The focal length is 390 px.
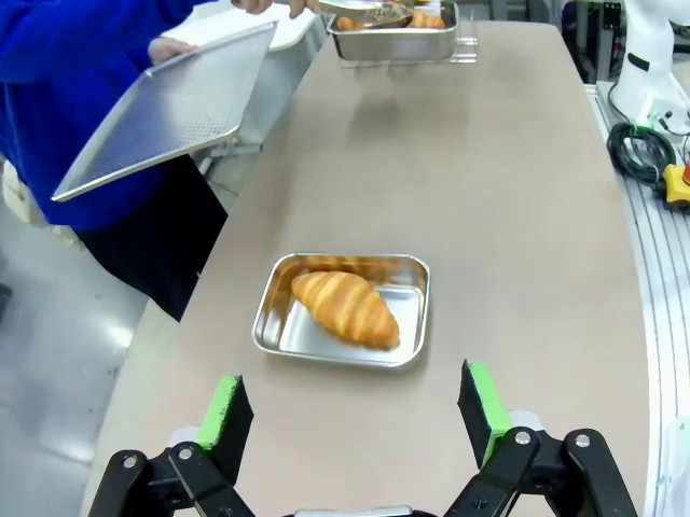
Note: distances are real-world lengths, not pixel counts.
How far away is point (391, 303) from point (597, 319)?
244 millimetres

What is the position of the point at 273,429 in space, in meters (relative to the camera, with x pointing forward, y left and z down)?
(0.401, 0.080, 0.182)

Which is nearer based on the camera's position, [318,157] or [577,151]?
[577,151]

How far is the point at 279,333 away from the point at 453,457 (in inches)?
9.61

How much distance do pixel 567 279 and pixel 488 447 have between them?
0.382 meters

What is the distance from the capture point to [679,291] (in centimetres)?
47.2

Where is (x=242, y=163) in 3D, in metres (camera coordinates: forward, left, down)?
(2.167, 0.601, -0.588)

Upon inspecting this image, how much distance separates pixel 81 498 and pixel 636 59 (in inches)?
95.72

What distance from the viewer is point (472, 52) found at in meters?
0.729

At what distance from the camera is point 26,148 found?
431 mm

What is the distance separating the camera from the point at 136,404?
1454 mm

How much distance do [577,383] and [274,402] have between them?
332 mm

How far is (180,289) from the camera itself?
28.99 inches

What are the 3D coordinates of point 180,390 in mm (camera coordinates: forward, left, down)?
(455, 212, 162)

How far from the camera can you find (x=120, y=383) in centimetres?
153.3

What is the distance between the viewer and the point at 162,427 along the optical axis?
42.9 centimetres

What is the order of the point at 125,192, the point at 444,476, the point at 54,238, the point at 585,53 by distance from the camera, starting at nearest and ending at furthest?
1. the point at 444,476
2. the point at 125,192
3. the point at 585,53
4. the point at 54,238

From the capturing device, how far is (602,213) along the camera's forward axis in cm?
44.6

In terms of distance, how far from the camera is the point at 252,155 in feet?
7.151

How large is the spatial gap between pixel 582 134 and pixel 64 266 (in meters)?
2.808

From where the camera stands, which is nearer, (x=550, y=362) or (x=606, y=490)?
(x=606, y=490)

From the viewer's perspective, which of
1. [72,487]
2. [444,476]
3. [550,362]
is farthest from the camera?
[72,487]

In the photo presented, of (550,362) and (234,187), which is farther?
(234,187)
